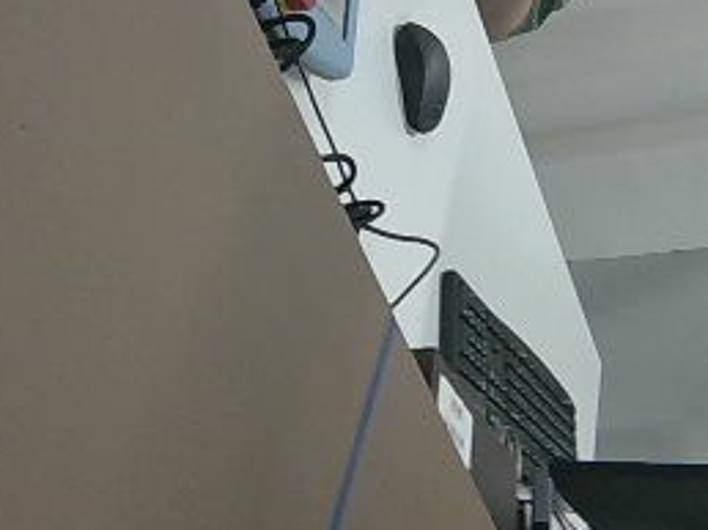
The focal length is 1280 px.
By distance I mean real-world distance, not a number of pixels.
Now find how far the point at (687, 171) is from the point at (242, 438). 6.7 feet.
What distance separates the point at (528, 418) from the point at (520, 424)? 0.1 feet.
Could you figure out which of the point at (160, 336) and the point at (687, 171) is farther away? The point at (687, 171).
What's the z-distance of the point at (676, 94) from the camera? 8.7 feet.
What is the distance between the camera and the point at (528, 418)? 4.6 feet.
Let me know the depth of the point at (242, 438). 2.2 feet.
